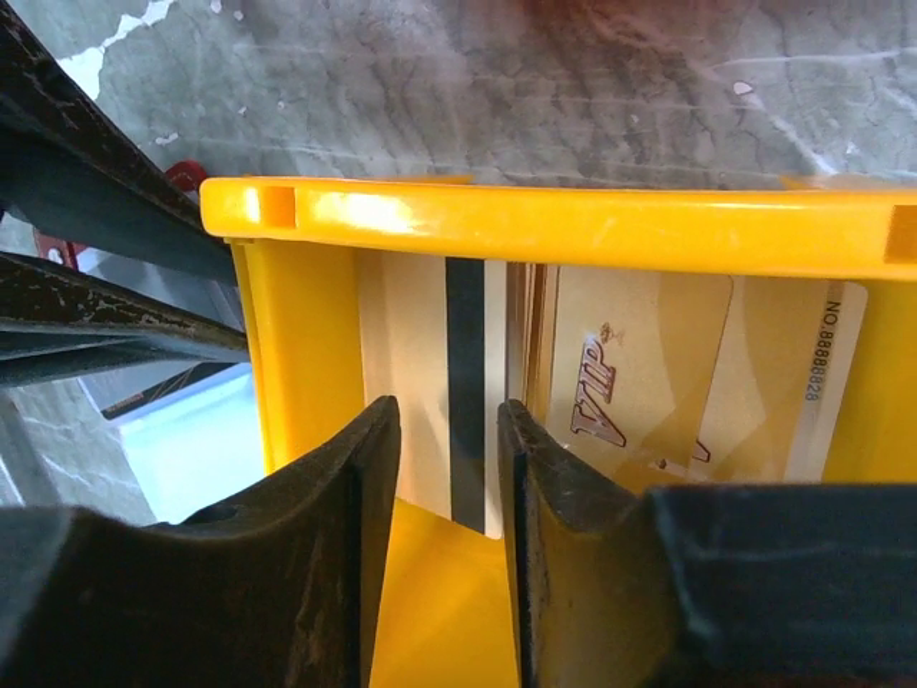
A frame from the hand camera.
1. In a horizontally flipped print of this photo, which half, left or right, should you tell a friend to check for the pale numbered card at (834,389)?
Left.
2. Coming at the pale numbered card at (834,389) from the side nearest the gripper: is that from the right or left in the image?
Left.
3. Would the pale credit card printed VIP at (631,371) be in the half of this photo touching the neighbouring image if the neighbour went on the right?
Yes.
